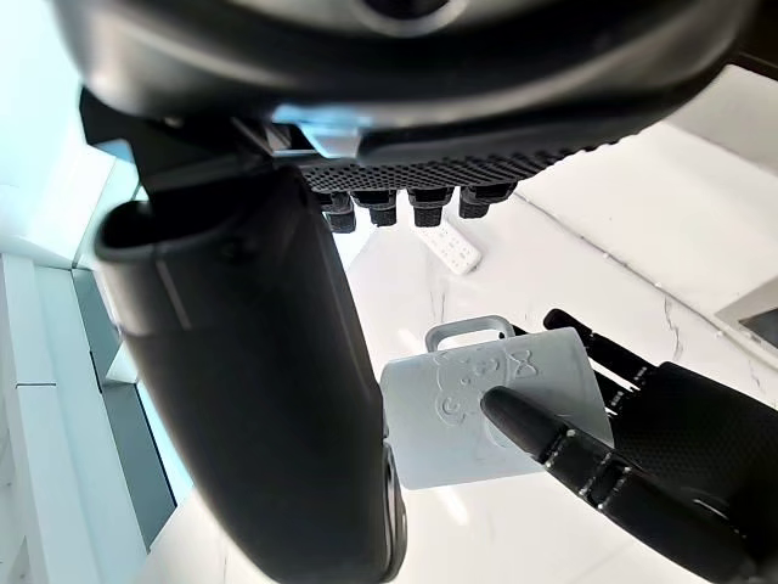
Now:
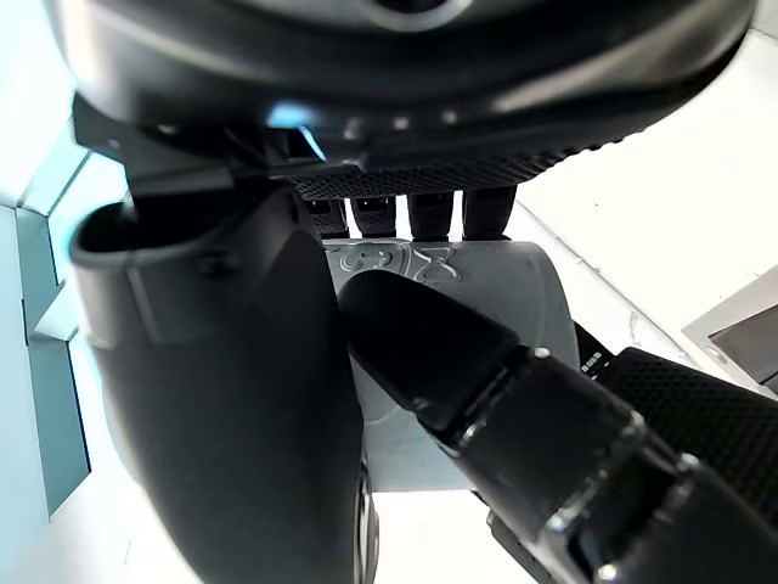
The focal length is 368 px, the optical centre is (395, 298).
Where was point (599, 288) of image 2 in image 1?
[629, 281]
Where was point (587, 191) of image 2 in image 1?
[602, 203]
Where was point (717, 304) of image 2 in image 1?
[741, 296]
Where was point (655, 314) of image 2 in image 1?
[688, 300]
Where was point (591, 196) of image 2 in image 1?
[606, 207]
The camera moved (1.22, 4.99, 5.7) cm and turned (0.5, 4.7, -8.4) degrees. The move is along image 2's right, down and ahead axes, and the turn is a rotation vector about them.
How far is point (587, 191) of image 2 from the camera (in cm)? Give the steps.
Match in image 1: (602, 203)
Lens distortion: small
Corrected for the turn = (602, 203) rotated by (-0.5, -4.7, 8.4) degrees = (574, 238)
Shift in y = 238 - 191 = 47 px
Pixels from centre = 238 - 298 = -60 px
Depth = (focal length × move down - pixels from centre × move ahead) / shift = (368 × 4.99 - (-60) × 5.7) / 47 = (1836.32 - (-342)) / 47 = 2178.32 / 47 = 46.3 cm
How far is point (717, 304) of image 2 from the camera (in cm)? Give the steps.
Match in image 1: (741, 296)
Lens distortion: small
Corrected for the turn = (741, 296) rotated by (-0.5, -4.7, 8.4) degrees = (685, 344)
Shift in y = 344 - 304 = 40 px
Pixels from centre = 344 - 298 = 46 px
Depth = (focal length × move down - pixels from centre × move ahead) / shift = (368 × 4.99 - 46 × 5.7) / 40 = (1836.32 - 262.2) / 40 = 1574.12 / 40 = 39.4 cm
